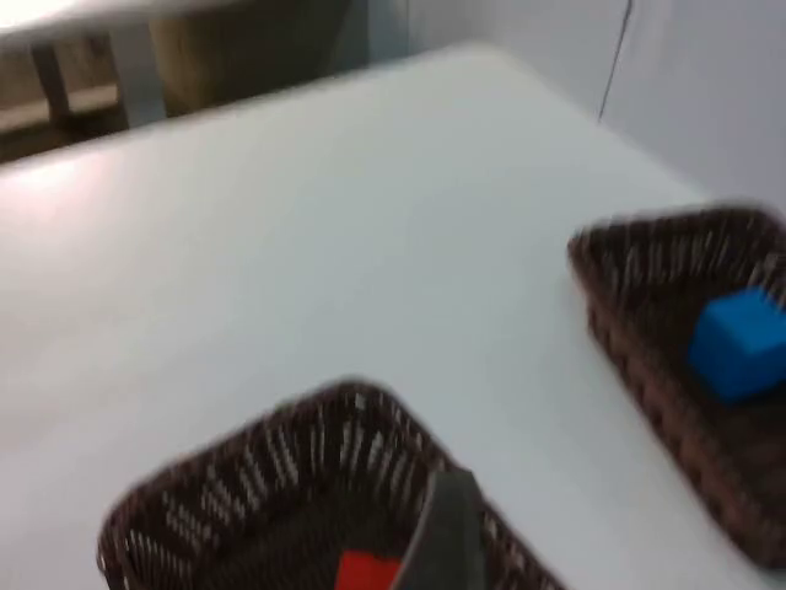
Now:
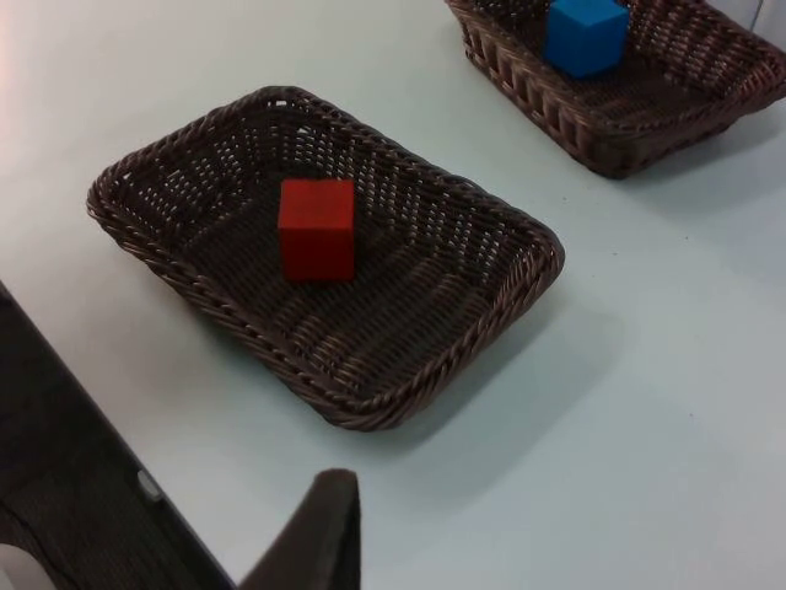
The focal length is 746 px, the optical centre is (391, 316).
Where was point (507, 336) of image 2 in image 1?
out of view
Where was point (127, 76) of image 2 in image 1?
[198, 301]
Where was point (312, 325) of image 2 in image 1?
out of view
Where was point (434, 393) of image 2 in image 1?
out of view
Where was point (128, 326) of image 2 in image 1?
out of view
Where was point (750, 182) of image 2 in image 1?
out of view
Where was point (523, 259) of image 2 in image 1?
out of view
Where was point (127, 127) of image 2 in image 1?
[183, 375]
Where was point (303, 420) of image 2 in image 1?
out of view
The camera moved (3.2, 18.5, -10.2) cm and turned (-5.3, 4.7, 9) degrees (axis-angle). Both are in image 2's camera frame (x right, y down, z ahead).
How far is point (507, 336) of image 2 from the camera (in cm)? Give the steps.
Same point in image 1: out of view, so can't triangulate
Depth by eye ~ 49.6 cm
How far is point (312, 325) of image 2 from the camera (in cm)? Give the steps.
Same point in image 1: out of view, so can't triangulate
Depth by eye ~ 49.2 cm
